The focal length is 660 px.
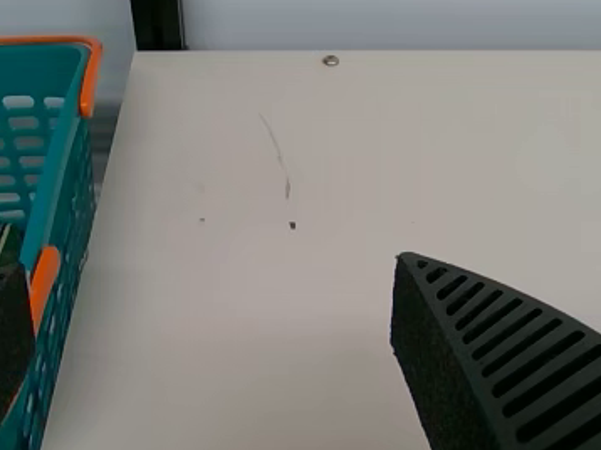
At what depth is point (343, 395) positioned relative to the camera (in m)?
0.341

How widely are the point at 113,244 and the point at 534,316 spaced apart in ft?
1.127

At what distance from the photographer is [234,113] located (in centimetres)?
51.6

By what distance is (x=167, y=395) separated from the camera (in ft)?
1.101

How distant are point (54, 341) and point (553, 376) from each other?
30.7 cm

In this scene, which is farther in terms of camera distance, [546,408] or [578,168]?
[578,168]

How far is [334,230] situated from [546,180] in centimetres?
16.1

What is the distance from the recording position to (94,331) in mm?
363

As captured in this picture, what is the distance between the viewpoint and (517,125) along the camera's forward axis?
52.2cm

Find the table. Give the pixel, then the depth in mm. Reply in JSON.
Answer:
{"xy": [227, 410], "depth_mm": 331}

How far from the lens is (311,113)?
0.520m

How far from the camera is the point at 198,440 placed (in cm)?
31.7

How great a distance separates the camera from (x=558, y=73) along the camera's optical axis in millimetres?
579

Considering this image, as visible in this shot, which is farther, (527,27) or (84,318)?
(527,27)

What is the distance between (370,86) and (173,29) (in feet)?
0.596

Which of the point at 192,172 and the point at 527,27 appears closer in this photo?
the point at 192,172

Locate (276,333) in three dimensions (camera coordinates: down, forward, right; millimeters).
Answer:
(62, 368, -14)

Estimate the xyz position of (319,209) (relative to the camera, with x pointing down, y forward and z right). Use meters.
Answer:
(-0.010, 0.443, 0.012)
